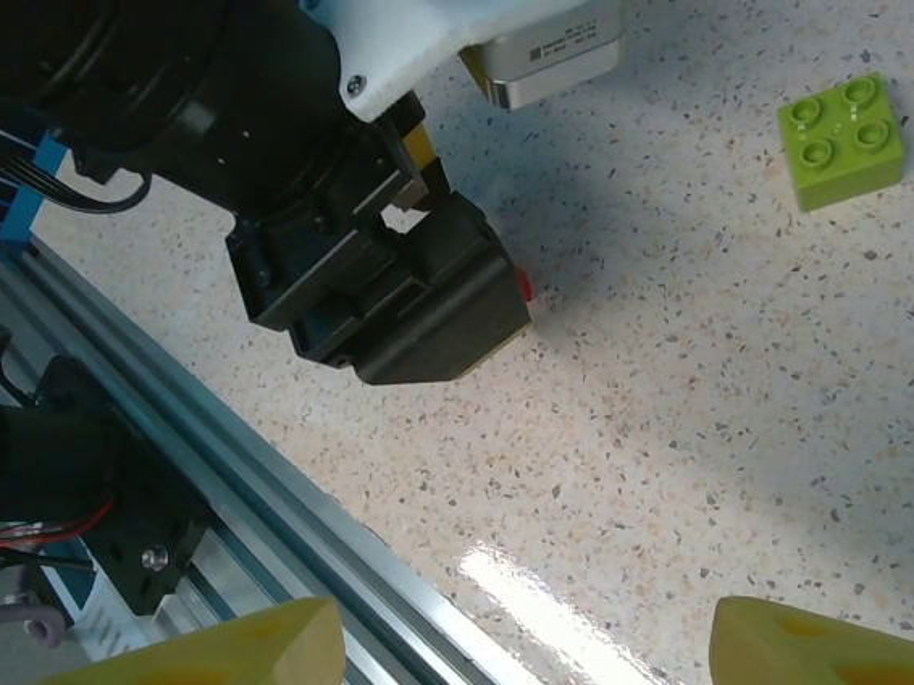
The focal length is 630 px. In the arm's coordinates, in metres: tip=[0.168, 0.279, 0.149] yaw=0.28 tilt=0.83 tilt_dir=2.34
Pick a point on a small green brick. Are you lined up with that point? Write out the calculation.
Small green brick: at (845, 149)
Going straight down, the gripper lands at: (714, 586)
Gap right in the image ≈ 0.057 m
Gap up in the image ≈ 0.136 m
Image right, in the arm's axes = (cos(yaw), sin(yaw)) = (cos(0.28), sin(0.28)) = (0.961, 0.276)
Image up, in the arm's axes = (-sin(yaw), cos(yaw)) = (-0.276, 0.961)
Move = gap right × image right + gap up × image up = 0.057 × (0.961, 0.276) + 0.136 × (-0.276, 0.961) = (0.017, 0.146) m
New position = tip + move = (0.168, 0.279) + (0.017, 0.146) = (0.185, 0.425) m
Distance to move = √(0.017² + 0.146²) = 0.147 m
Lined up (within 0.02 m)? 0.147 ≥ 0.02, so no
